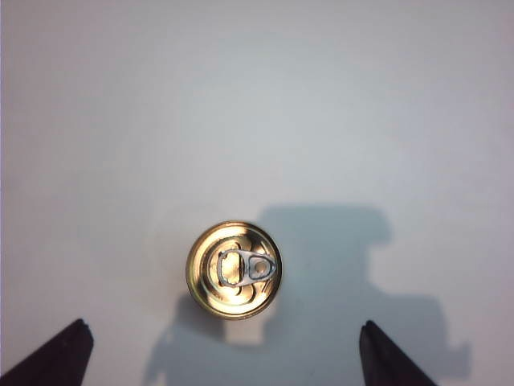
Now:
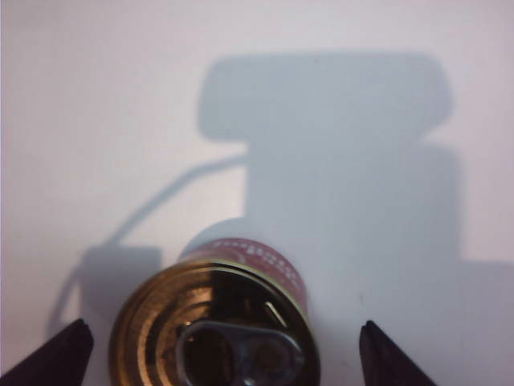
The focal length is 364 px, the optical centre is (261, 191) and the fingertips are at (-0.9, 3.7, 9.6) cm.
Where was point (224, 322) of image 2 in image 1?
[242, 250]
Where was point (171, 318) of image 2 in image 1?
[217, 248]
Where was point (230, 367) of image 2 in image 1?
[243, 271]
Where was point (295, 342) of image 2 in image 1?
[272, 260]
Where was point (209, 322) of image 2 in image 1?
[235, 250]
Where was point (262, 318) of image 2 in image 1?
[258, 249]
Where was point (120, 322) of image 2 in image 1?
[192, 249]
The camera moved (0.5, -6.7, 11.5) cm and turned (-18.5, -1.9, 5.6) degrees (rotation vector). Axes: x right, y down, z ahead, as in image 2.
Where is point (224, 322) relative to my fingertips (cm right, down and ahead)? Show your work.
Same point in image 1: (242, 250)
Lens distortion: small
With the camera's turn undone = (242, 250) rotated by (18.5, 1.9, -5.6) degrees = (254, 133)
Disparity in y = 133 - 322 = -189 px
Pixels from centre = 133 - 191 = -58 px
Depth = (focal length * move down - pixels from centre * move ahead) / disparity = (364 * (-6.7) - (-58) * 11.5) / (-189) = (-2438.8 - (-667)) / (-189) = -1771.8 / (-189) = 9.4 cm
Right of the camera = (x - centre x) * depth / focal length = (224 - 261) * 9.4 / 364 = -1.0 cm
Down from the camera = (y - centre y) * depth / focal length = (322 - 191) * 9.4 / 364 = 3.4 cm
Offset = (right, down, depth) - fingertips = (-1.0, 3.4, 9.4) - (-0.9, 3.7, 9.6) = (-0.1, -0.3, -0.2) cm
Between the fingers? yes
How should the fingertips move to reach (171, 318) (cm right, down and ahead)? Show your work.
Same point in image 1: (217, 248)
Lens distortion: small
With the camera's turn undone = (217, 248) rotated by (18.5, 1.9, -5.6) degrees = (229, 133)
Disparity in y = 133 - 318 = -185 px
Pixels from centre = 133 - 191 = -58 px
Depth = (focal length * move down - pixels from centre * move ahead) / disparity = (364 * (-6.7) - (-58) * 11.5) / (-185) = (-2438.8 - (-667)) / (-185) = -1771.8 / (-185) = 9.6 cm
Right of the camera = (x - centre x) * depth / focal length = (171 - 261) * 9.6 / 364 = -2.4 cm
Down from the camera = (y - centre y) * depth / focal length = (318 - 191) * 9.6 / 364 = 3.3 cm
Offset = (right, down, depth) - fingertips = (-2.4, 3.3, 9.6) - (-0.9, 3.7, 9.6) = (-1.5, -0.4, 0.0) cm
Between the fingers? yes
